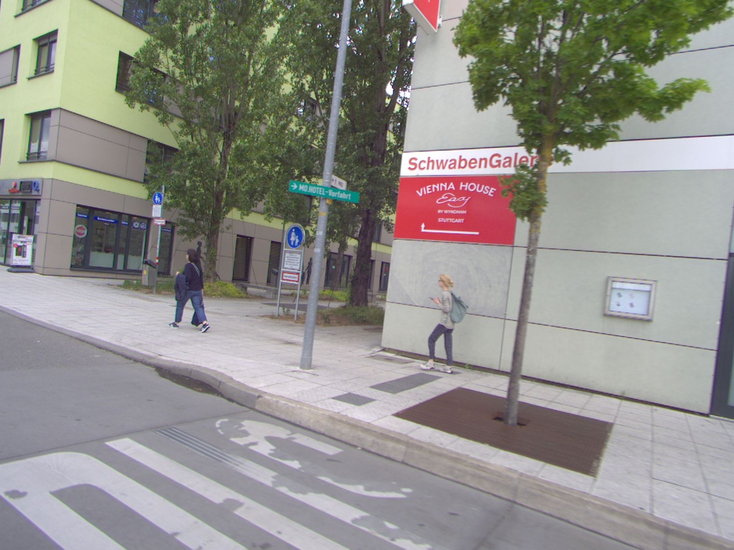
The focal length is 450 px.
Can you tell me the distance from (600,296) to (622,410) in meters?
1.73

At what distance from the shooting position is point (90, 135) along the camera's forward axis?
18.5 metres

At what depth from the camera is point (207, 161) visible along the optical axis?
55.1ft

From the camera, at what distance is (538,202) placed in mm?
4923

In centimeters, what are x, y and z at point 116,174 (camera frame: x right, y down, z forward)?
(-1046, -403, 1947)

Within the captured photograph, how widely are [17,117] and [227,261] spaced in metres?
10.4

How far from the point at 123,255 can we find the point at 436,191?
66.6ft

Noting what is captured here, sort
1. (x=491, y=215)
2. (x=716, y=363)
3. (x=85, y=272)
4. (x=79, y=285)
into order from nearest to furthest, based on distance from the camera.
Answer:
(x=716, y=363)
(x=491, y=215)
(x=79, y=285)
(x=85, y=272)

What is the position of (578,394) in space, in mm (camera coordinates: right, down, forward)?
(3328, 1811, 6956)

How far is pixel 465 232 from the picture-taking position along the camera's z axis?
8311 millimetres

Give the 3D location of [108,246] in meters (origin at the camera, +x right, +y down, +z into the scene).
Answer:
(-12.75, -1.34, 22.90)

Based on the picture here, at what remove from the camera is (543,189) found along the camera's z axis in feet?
16.5

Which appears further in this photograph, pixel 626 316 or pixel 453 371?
pixel 453 371

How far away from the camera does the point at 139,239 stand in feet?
79.2

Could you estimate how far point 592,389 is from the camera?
6.95 metres

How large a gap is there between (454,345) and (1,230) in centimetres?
2231

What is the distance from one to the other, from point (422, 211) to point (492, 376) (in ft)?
10.8

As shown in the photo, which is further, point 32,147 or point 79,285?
point 32,147

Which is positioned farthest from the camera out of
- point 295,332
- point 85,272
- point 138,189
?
point 138,189

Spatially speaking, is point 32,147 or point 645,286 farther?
point 32,147

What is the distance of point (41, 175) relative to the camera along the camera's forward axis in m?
17.9

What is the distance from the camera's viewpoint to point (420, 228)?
8.84 meters

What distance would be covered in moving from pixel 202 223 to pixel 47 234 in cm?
546
